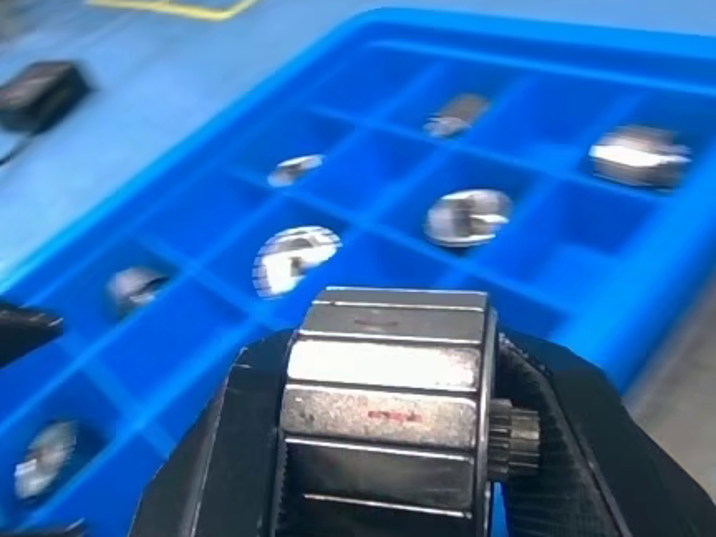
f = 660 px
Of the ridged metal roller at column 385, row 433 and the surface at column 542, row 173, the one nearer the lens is the ridged metal roller at column 385, row 433.
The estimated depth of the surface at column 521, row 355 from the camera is 3.4 inches.
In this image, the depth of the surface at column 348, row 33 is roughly 13.6 inches.
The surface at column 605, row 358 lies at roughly 7.0 inches from the camera.
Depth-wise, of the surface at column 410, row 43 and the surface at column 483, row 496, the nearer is the surface at column 483, row 496.
